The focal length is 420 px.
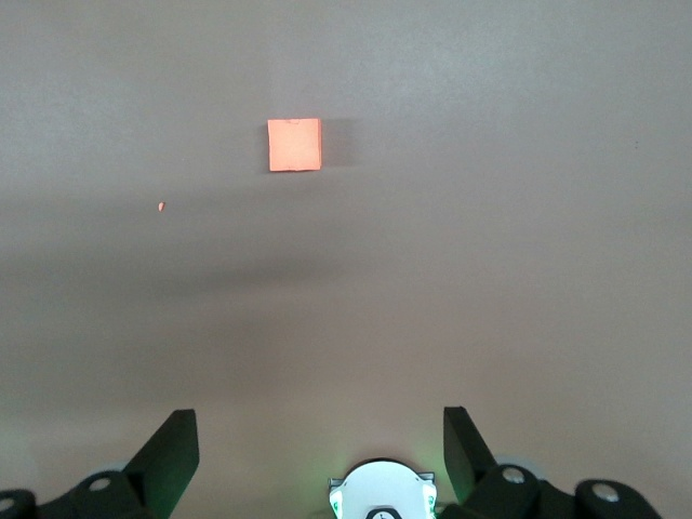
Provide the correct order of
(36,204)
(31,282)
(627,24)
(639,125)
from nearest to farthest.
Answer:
(627,24)
(639,125)
(36,204)
(31,282)

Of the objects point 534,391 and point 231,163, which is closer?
point 231,163

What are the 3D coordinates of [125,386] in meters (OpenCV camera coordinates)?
(-0.371, 0.209, 0.692)

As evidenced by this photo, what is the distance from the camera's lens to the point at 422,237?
0.600 m

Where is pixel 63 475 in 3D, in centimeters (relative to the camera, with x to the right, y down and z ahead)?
(-52.3, 39.3, 76.0)

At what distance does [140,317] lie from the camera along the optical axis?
64.9 centimetres

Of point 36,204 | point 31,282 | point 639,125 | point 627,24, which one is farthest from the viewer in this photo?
point 31,282

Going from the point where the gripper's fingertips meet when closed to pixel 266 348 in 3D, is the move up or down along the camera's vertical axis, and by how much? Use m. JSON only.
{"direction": "down", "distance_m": 0.079}

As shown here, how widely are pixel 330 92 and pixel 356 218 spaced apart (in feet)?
0.561

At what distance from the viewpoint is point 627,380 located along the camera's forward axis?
668 mm

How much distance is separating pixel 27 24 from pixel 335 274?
1.664 feet

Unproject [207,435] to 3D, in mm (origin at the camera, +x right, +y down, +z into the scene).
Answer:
(-245, 302, 720)

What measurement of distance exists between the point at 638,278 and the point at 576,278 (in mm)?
91

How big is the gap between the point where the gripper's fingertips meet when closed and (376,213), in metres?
0.448

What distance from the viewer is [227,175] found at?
1.895ft

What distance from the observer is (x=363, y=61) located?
20.78 inches

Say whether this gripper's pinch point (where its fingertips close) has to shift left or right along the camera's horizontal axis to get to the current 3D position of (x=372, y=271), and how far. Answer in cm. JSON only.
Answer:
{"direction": "right", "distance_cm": 4.6}

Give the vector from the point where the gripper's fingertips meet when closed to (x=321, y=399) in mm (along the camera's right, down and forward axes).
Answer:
(-34, 169, 528)

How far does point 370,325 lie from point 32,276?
0.520 metres

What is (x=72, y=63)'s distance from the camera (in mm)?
535

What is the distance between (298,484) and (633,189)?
0.721 m

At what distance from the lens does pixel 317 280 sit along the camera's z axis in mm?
624

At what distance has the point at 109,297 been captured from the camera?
640 mm

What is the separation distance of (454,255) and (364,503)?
42.0 cm

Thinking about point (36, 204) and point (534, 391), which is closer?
point (36, 204)

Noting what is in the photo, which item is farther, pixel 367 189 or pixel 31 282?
pixel 31 282

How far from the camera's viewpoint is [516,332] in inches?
25.39
